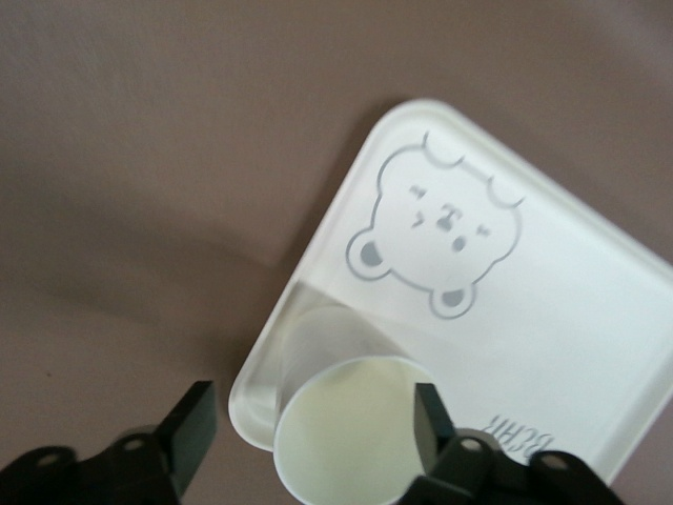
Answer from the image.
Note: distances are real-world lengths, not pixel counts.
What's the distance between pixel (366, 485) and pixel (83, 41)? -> Approx. 238 mm.
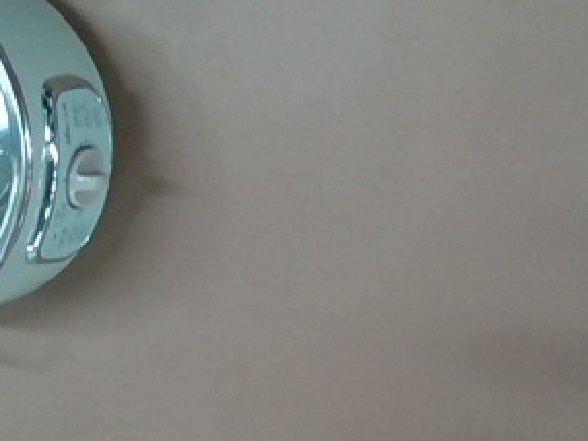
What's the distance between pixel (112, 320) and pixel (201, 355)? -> Approx. 75 mm.
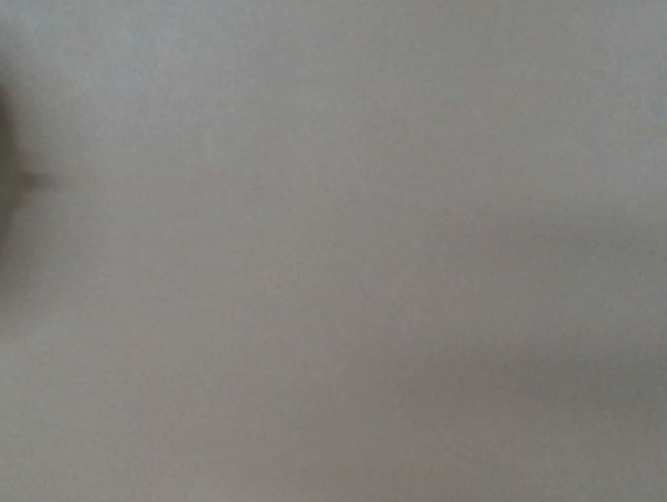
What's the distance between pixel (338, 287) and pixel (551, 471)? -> Approx. 205 mm.
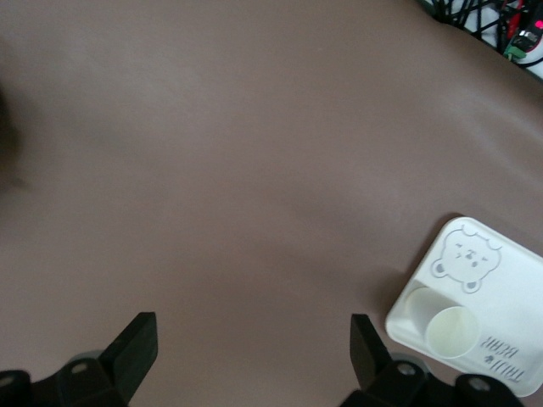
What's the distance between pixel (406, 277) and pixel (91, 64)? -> Approx. 534 mm.
